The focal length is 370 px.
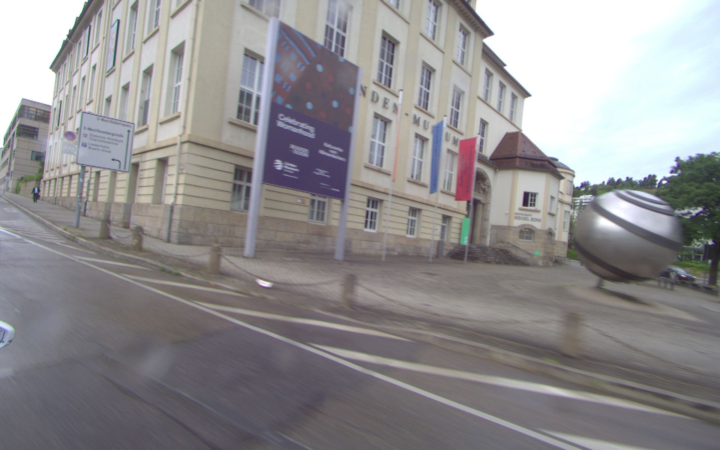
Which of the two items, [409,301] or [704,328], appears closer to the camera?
[409,301]

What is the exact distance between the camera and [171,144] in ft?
49.9

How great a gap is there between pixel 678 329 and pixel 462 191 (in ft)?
54.8

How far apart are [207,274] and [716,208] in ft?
107

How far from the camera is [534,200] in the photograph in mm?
33710

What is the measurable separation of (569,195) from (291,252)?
45234mm

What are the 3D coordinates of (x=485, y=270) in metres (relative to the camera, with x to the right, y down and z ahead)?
(6.56, 1.79, 19.62)

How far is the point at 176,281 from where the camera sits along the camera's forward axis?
801cm

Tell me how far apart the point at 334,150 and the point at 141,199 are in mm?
9937

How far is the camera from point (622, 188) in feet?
40.4

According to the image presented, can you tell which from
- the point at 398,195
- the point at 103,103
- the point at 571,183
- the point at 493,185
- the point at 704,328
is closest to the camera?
the point at 704,328

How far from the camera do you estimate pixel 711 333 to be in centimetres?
875

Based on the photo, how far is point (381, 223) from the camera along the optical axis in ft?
74.5

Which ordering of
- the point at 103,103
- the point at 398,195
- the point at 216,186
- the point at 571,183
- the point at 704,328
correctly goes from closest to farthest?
1. the point at 704,328
2. the point at 216,186
3. the point at 398,195
4. the point at 103,103
5. the point at 571,183

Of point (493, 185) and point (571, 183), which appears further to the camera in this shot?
point (571, 183)

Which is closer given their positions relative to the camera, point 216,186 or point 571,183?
point 216,186

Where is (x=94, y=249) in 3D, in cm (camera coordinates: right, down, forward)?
(-810, 41, 1121)

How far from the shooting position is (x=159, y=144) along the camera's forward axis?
1617cm

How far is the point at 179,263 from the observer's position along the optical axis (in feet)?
31.6

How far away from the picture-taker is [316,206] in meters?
19.4

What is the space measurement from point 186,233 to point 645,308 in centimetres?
1574

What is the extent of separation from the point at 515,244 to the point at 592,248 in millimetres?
22228

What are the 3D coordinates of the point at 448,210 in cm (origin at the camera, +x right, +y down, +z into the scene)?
(658, -176, 2805)
